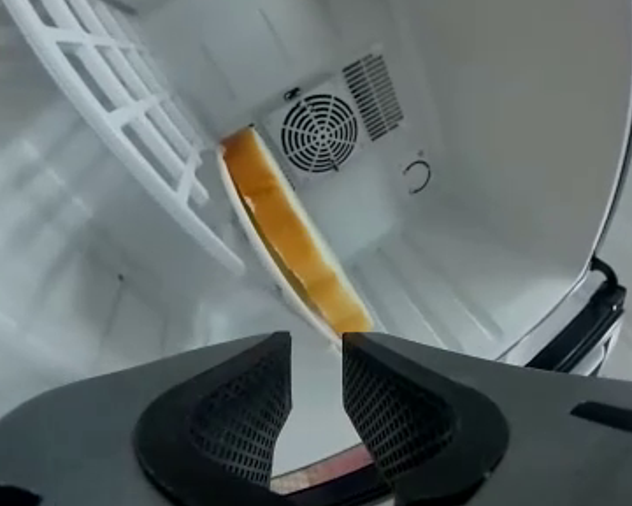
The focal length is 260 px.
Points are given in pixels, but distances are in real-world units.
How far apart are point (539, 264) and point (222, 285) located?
14.37 inches

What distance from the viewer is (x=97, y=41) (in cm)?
6.6

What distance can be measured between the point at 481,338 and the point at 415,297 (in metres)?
0.081

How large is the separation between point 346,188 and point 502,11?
225 millimetres

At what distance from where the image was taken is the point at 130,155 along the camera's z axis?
6.7cm

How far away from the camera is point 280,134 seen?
231 mm

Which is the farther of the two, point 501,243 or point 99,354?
point 501,243

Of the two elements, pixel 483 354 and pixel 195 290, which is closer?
pixel 483 354

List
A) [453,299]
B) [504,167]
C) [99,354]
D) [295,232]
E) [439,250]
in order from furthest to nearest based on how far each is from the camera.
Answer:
[439,250] → [453,299] → [504,167] → [99,354] → [295,232]

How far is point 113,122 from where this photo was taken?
6.2cm

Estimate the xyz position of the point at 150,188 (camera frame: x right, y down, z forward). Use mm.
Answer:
(-53, -19, 74)

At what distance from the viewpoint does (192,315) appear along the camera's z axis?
12.56 inches

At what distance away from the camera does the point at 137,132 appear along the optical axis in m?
0.079

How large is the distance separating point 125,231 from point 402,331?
1.007 ft

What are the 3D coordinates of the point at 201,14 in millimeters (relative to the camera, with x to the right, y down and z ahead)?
(-93, -185, 148)

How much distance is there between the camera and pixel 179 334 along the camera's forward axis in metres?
0.285

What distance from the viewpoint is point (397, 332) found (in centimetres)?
27.2

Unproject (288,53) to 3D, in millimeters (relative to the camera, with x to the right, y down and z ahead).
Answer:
(-24, -173, 191)

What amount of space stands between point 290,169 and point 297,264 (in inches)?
6.10

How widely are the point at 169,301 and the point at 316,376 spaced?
0.614 ft

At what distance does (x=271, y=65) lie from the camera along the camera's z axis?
0.193 meters

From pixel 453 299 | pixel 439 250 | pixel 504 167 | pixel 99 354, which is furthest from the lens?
pixel 439 250

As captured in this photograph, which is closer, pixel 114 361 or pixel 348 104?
pixel 114 361
